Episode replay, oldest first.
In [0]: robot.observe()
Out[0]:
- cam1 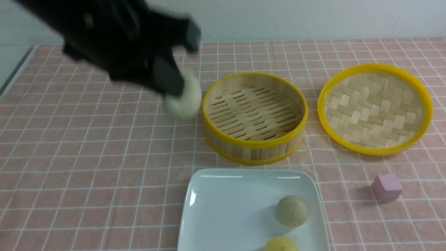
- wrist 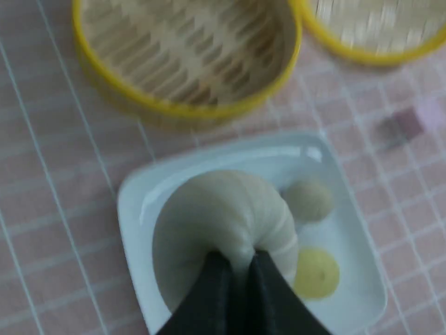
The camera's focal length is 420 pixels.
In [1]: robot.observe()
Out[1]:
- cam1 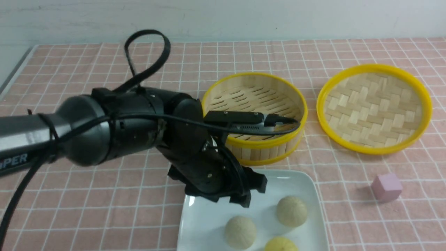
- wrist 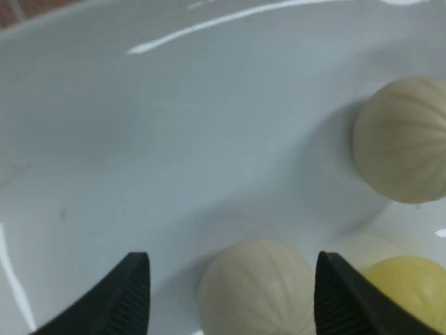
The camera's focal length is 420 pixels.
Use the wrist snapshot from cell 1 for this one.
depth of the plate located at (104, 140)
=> About 16.2 centimeters
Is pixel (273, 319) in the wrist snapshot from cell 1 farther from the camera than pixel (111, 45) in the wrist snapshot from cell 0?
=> No
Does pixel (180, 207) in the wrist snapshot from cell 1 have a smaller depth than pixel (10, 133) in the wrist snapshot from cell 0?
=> Yes
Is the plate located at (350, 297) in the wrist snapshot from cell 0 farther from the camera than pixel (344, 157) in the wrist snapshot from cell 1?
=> Yes
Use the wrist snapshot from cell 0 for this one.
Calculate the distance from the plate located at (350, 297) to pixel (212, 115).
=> About 22.4 centimeters
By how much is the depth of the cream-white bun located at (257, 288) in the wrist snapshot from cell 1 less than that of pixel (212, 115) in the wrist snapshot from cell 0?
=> 21.8 centimeters
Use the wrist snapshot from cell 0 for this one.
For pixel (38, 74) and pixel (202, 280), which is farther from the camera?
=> Pixel (38, 74)
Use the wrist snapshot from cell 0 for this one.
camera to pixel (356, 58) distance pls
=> About 48.7 centimeters
